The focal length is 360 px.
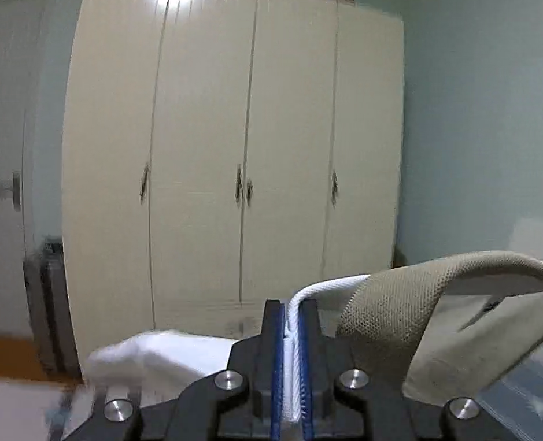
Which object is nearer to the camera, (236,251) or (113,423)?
(113,423)

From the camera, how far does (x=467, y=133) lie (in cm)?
159.2

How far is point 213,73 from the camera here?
133.6 centimetres

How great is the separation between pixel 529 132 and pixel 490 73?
1.294 feet

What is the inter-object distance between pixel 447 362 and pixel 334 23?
1626 mm

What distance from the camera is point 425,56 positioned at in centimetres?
189.4

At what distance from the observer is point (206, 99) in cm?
134.7

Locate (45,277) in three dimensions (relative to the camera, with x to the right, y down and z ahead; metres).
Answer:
(-1.026, 0.258, 1.367)

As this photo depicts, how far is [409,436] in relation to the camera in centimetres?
5.9

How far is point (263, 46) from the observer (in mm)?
1373

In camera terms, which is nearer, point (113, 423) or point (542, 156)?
point (113, 423)

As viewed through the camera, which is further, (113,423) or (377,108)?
(377,108)

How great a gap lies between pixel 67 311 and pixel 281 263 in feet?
3.322

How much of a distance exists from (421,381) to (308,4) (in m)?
1.633

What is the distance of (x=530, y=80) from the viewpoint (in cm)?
115.9

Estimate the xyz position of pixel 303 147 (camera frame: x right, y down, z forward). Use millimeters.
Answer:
(136, -313, 1492)

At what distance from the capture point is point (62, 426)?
669 millimetres
